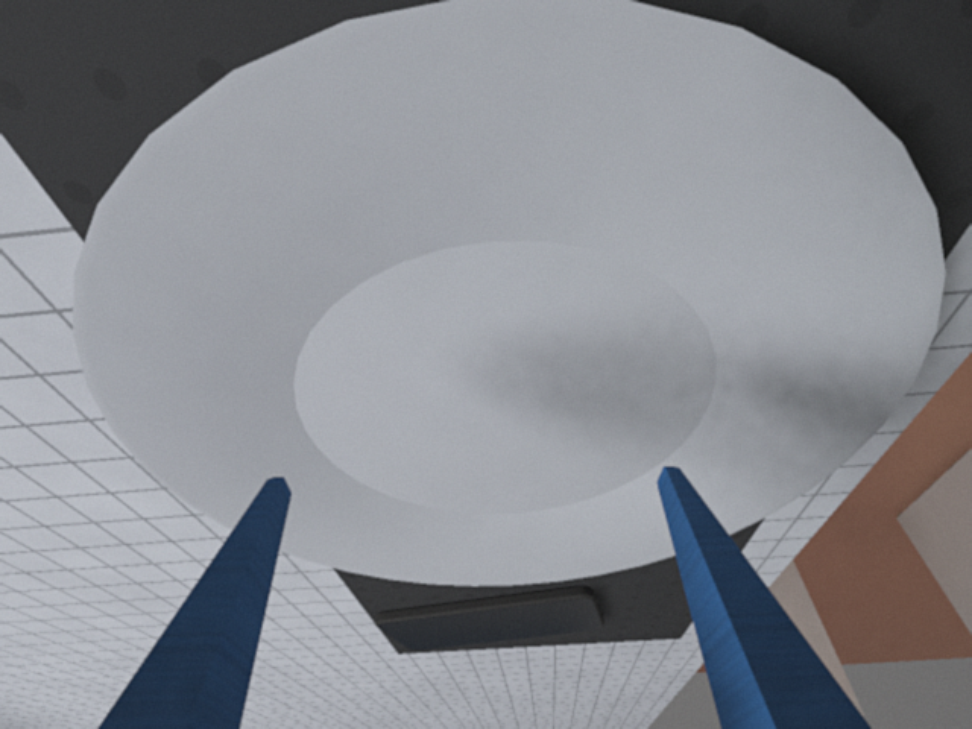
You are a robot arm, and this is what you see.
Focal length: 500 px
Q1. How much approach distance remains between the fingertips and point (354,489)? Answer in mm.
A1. 54

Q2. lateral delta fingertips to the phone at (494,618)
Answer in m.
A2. right 0.010

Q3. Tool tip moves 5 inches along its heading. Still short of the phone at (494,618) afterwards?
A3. no

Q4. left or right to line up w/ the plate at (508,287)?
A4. right

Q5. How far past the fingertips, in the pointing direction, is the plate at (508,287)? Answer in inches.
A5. 2.0

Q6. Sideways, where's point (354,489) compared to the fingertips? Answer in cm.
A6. left 5.5

